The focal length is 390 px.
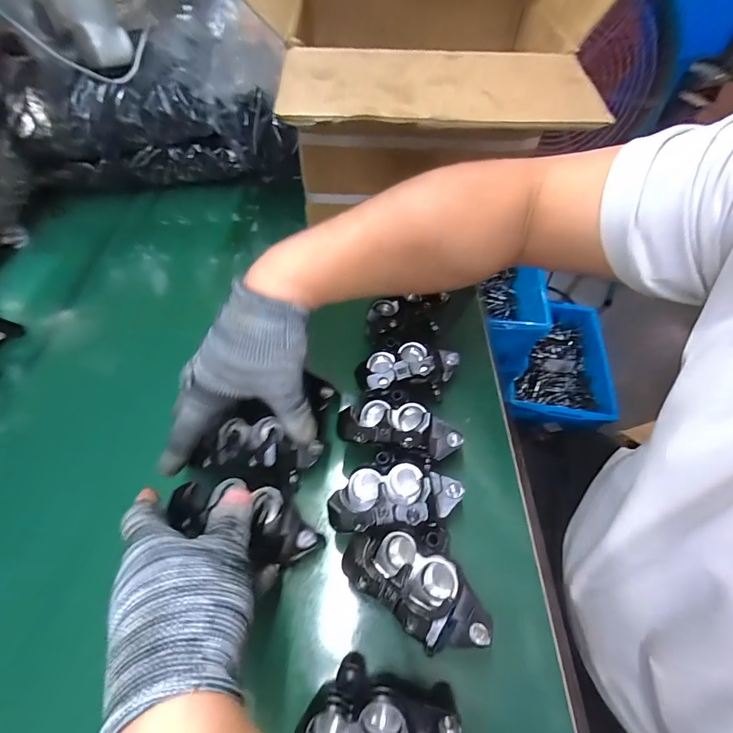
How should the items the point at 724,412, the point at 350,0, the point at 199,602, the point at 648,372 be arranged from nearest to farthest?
the point at 199,602 → the point at 724,412 → the point at 350,0 → the point at 648,372

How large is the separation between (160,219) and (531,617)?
2.677ft

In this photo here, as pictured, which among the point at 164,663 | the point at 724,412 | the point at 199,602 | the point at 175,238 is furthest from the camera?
the point at 175,238

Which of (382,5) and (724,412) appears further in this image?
(382,5)

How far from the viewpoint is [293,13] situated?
1.690 ft

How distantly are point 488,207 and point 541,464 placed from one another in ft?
1.243

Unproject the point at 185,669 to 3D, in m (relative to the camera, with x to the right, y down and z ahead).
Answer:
(-0.073, 0.122, 0.155)

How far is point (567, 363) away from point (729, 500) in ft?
3.659

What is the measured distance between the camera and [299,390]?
0.290 meters

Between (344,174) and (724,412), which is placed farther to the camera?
(344,174)

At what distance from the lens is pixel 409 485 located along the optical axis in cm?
33.4

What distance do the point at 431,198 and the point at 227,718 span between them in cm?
31.7

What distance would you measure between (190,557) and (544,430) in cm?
116.7

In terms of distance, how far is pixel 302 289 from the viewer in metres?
0.271

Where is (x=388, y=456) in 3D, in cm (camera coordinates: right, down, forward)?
(1.8, 7.7, 32.9)

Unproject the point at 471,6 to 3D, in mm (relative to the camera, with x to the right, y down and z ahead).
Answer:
(140, -481, 527)

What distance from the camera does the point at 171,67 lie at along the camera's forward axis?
51.9 cm

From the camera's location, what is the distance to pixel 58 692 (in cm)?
45.0

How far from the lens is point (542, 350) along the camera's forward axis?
49.98 inches

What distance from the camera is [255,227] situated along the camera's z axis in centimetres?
70.5

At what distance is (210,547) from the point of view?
204mm

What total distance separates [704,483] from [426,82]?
0.358 metres
